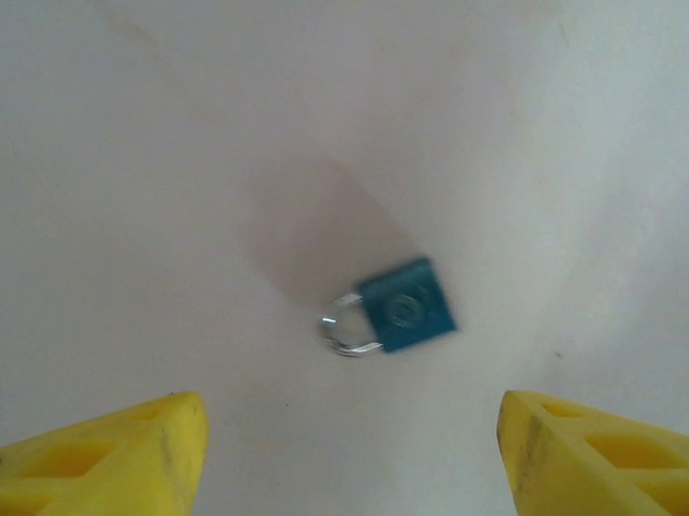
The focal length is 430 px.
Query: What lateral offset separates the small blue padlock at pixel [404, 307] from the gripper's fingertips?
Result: 0.016 metres to the right
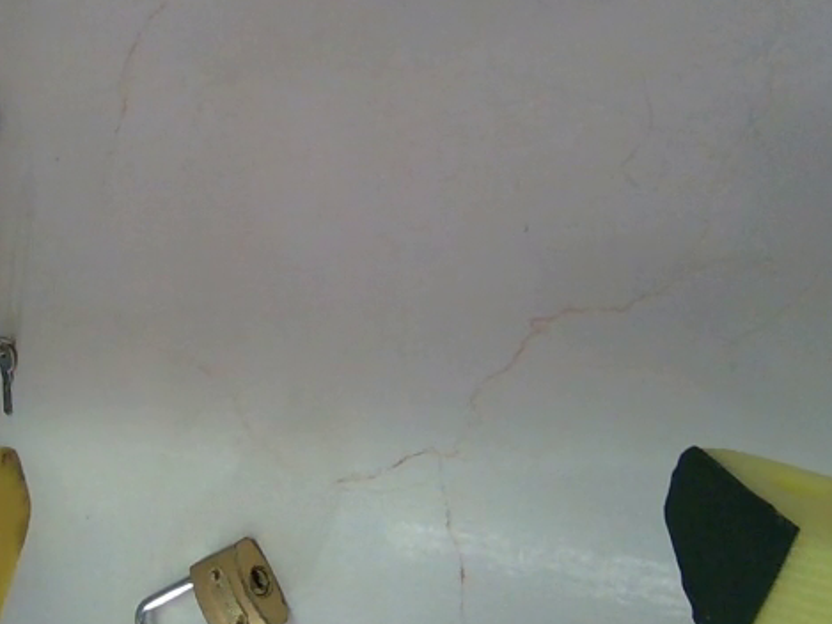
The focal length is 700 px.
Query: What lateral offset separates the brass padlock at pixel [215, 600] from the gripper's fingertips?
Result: 0.044 metres to the left
